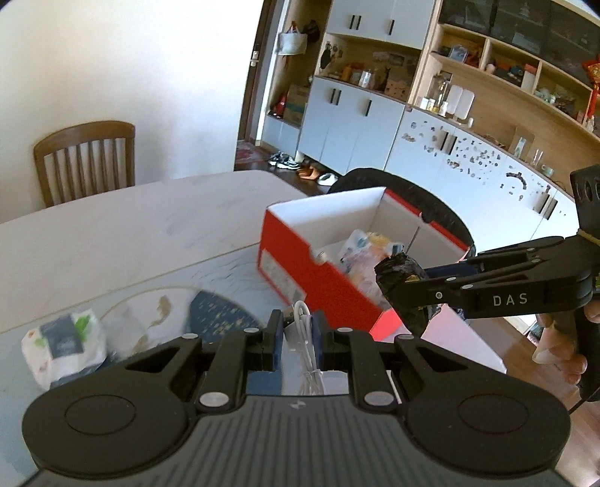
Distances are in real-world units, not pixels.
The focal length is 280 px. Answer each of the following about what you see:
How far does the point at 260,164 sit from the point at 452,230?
233.1 centimetres

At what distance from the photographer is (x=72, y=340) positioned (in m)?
0.225

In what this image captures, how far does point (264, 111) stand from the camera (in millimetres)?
2879

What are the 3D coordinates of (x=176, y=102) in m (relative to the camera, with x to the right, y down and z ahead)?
(-0.531, -0.653, 1.026)

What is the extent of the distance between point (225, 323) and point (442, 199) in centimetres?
188.4

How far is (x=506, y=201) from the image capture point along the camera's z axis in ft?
4.694

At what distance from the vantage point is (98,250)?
37.9 centimetres

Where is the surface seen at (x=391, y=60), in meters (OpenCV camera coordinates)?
(0.834, -1.694, 1.974)

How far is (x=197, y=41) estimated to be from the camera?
35.20 inches

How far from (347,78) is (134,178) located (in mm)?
2034

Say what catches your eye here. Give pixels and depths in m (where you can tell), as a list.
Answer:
- coiled white cable [305, 337]
- white tissue pack [63, 345]: 0.216 m

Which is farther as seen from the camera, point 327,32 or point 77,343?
point 327,32

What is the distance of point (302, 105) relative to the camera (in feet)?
8.197

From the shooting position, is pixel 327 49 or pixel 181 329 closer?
pixel 181 329

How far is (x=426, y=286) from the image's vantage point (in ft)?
0.580

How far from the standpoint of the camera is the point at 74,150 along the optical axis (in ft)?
2.681

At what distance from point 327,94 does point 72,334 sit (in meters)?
2.565

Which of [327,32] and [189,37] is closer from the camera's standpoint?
[189,37]
